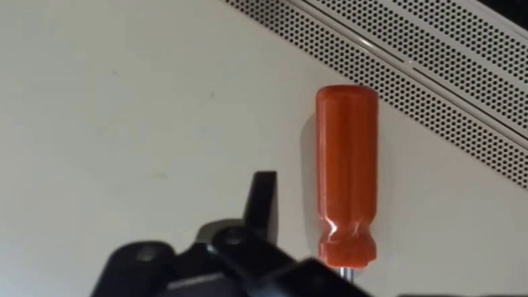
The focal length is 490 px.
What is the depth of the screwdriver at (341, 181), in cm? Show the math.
True size ≈ 2.9 cm
Edge pixels: (316, 181), (377, 181)
Size in the image = 377 - 316 = 61 px
Distance from the camera = focal length · true size / size in the image = 490 · 2.9 / 61 = 23.3 cm
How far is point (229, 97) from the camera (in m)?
0.25
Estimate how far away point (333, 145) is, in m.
0.22
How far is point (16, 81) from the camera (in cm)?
26.0
